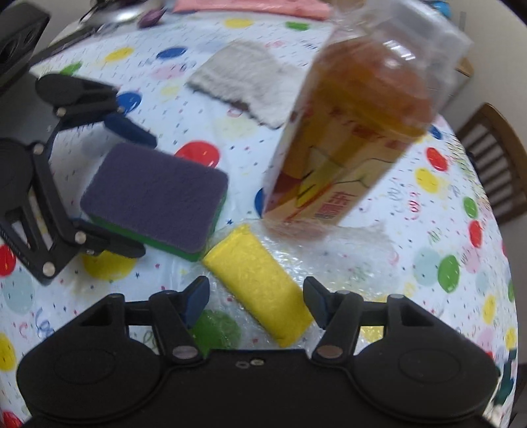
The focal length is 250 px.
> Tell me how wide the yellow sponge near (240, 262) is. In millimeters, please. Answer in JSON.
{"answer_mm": 36}
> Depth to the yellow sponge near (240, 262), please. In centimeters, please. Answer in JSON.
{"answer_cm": 16.5}
